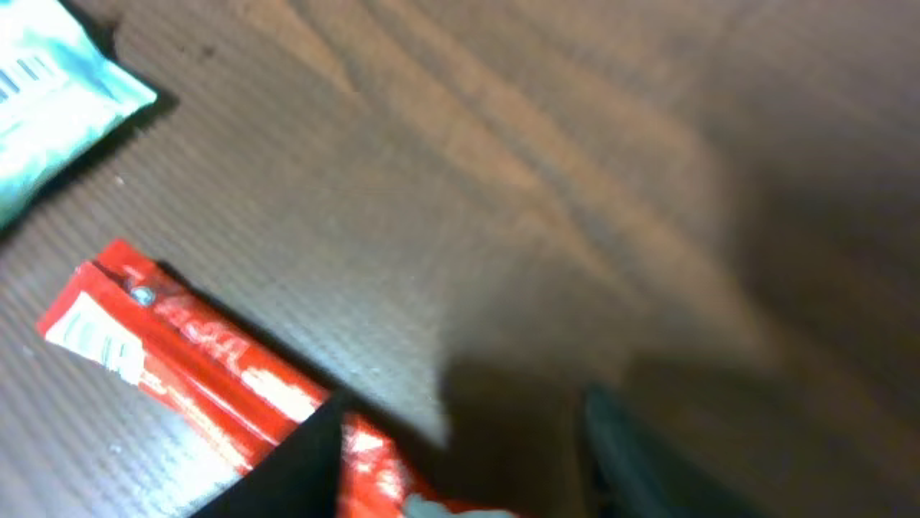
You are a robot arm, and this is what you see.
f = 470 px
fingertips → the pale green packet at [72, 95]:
15.1 centimetres.
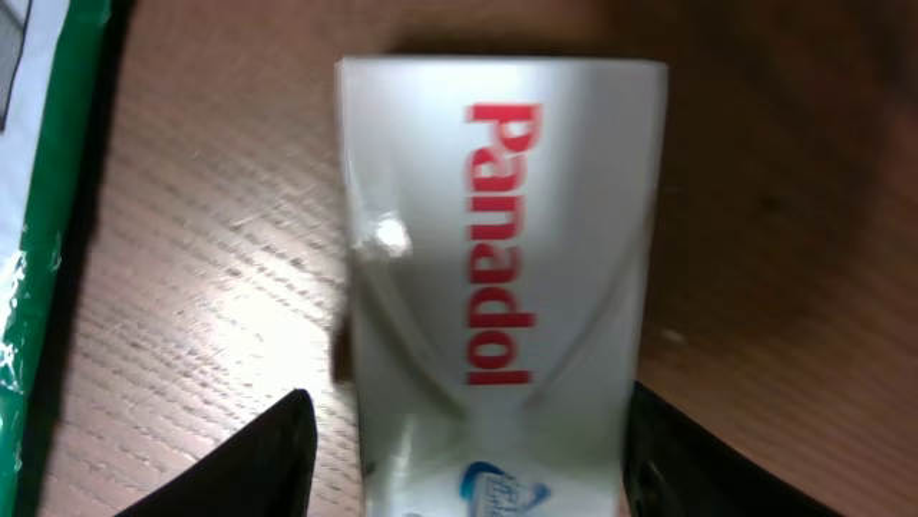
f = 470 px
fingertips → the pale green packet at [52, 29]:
10.2 centimetres.
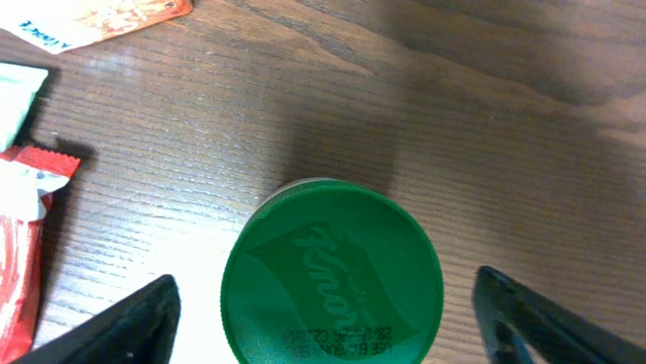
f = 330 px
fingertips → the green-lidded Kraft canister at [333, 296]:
0.6 centimetres.
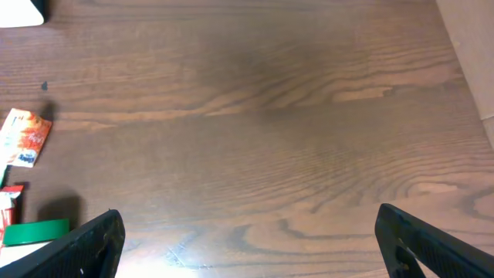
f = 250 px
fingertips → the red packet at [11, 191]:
42.1 centimetres.
